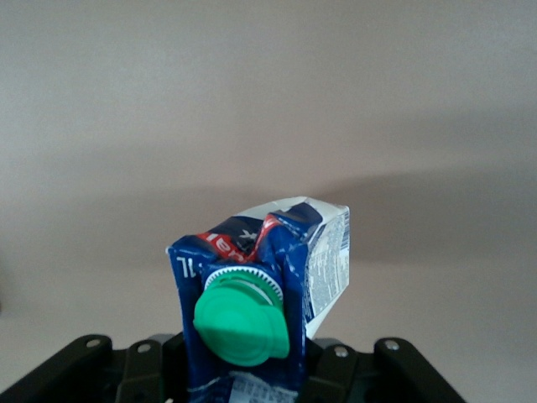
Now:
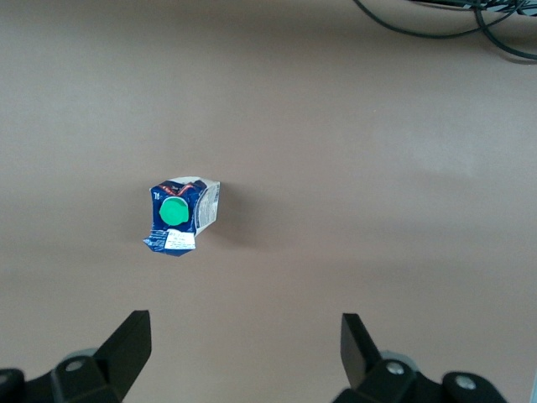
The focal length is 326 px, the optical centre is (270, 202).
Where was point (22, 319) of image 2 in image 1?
hidden
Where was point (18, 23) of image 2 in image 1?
out of view
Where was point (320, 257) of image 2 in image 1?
[516, 253]
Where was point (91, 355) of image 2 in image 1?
on the gripper
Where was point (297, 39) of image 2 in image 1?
out of view
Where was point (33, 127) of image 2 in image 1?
[41, 112]
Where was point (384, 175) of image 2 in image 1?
out of view
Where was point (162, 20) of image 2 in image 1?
out of view
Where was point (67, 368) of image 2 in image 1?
on the gripper
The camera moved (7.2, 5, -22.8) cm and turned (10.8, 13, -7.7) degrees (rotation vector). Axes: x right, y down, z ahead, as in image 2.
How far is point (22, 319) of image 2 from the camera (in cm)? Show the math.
Match in image 1: hidden, so can't triangulate
Estimated depth ≈ 59.1 cm
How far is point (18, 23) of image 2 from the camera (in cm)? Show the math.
Match in image 1: out of view, so can't triangulate
Estimated depth ≈ 52.7 cm
